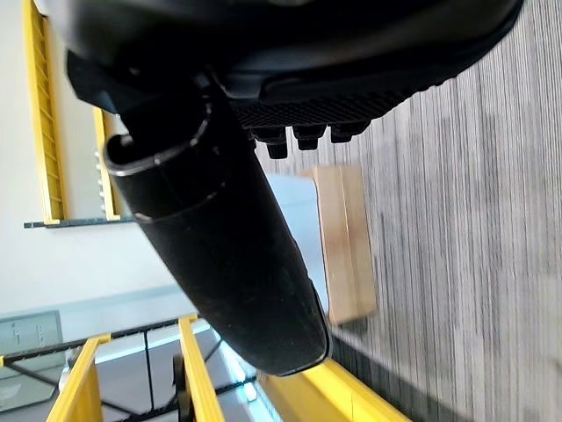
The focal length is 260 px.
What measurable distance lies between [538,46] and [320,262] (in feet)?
2.179

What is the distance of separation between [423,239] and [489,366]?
1.060 feet

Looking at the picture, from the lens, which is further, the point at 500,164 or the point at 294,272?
the point at 500,164

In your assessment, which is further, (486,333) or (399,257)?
(399,257)

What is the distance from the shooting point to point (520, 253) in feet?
1.766

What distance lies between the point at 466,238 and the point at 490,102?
0.305 metres

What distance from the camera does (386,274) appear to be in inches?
34.50

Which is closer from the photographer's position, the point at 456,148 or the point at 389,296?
the point at 456,148

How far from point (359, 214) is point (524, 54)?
52.9 cm

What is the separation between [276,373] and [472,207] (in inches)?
27.57

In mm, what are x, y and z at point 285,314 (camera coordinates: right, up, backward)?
(2, -27, -75)

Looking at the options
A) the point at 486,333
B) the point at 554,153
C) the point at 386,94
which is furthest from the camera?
the point at 486,333

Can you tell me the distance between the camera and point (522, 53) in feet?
1.657

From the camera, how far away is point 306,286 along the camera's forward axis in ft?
0.257

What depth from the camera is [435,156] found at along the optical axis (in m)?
0.690

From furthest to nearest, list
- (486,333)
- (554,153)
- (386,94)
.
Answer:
(486,333), (554,153), (386,94)

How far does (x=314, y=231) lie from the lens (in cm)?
81.9

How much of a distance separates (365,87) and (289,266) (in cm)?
4.7

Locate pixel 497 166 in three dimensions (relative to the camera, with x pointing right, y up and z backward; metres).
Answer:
(0.467, 0.113, -0.565)

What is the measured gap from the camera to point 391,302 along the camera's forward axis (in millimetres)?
869

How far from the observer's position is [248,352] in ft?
0.265

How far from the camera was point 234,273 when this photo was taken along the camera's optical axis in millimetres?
65

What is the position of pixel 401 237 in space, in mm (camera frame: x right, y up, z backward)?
(376, -56, -812)
